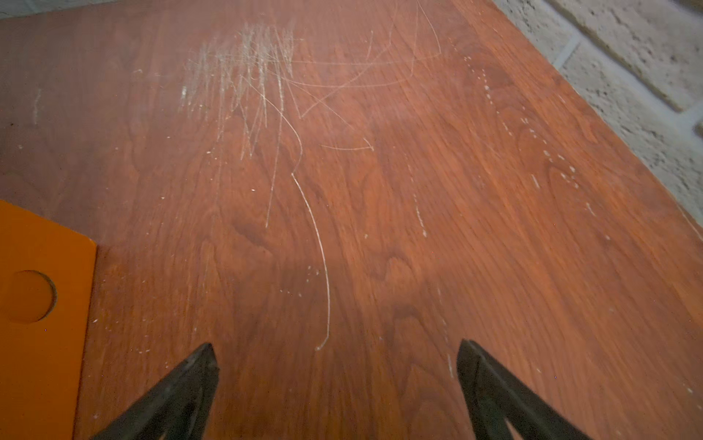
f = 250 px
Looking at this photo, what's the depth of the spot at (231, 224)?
The spot at (231, 224) sits about 16.7 cm away.
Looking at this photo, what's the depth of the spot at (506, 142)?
The spot at (506, 142) sits about 19.5 cm away.
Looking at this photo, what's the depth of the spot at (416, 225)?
The spot at (416, 225) sits about 16.5 cm away.
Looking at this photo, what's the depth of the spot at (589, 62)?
The spot at (589, 62) sits about 23.1 cm away.
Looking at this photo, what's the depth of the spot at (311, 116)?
The spot at (311, 116) sits about 20.9 cm away.
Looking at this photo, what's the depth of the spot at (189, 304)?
The spot at (189, 304) sits about 14.5 cm away.
